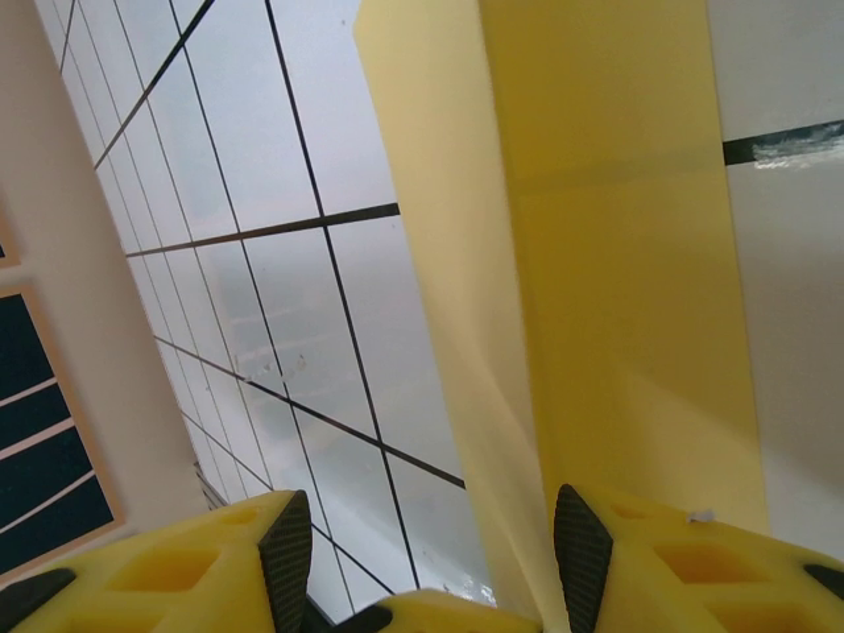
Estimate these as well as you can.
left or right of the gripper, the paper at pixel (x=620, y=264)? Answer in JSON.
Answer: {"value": "right"}
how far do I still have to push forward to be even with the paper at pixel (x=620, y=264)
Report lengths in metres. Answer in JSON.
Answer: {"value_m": 0.036}
